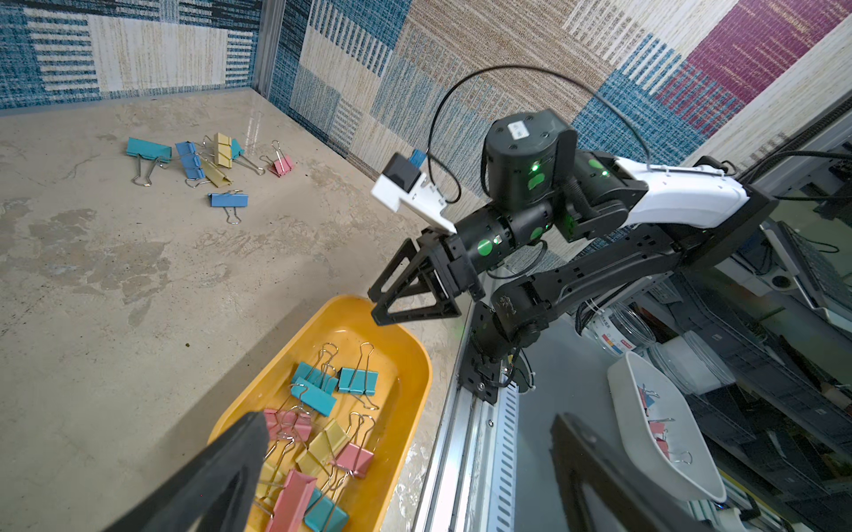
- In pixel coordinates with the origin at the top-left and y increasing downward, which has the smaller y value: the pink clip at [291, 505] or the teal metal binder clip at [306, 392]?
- the teal metal binder clip
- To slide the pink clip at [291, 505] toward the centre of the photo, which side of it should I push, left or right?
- left
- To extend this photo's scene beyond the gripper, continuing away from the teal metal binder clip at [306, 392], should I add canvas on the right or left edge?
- right
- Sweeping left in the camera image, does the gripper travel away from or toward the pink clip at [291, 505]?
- toward
